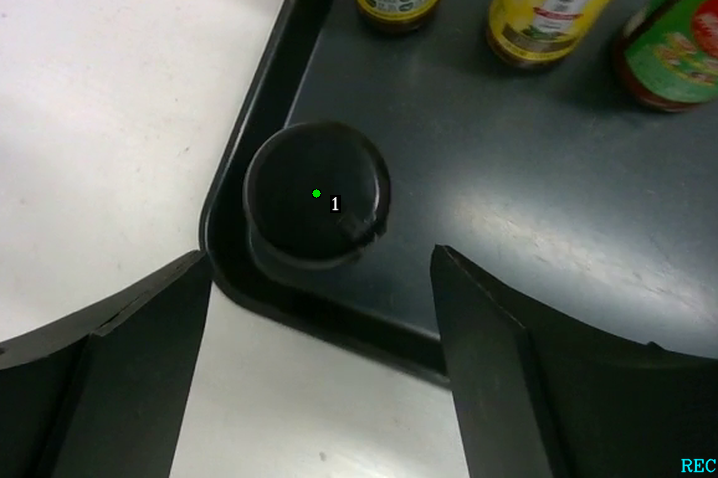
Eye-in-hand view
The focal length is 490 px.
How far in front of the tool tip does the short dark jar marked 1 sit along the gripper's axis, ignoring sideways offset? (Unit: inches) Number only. 0.2
